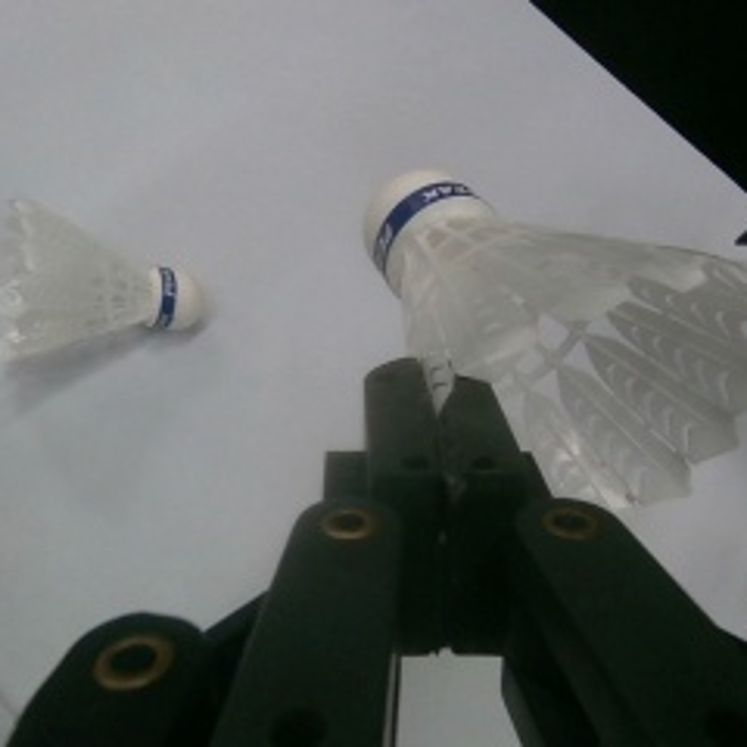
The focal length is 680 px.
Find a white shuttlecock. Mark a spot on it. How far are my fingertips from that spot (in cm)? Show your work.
Where the fingertips would meet: at (413, 418), depth ~ 11.4 cm
White shuttlecock: at (76, 294), depth ~ 24.6 cm
Forward = object depth - fingertip depth = 24.6 - 11.4 = 13.2 cm
Right of the fingertips ~ -11.2 cm
Down from the fingertips ~ -3.7 cm
Straight-line distance = sqrt(forward**2 + right**2 + down**2) = sqrt(13.2**2 + (-11.2)**2 + (-3.7)**2) = 17.7 cm
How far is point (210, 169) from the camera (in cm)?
34.1
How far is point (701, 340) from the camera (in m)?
0.114
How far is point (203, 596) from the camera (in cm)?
25.8
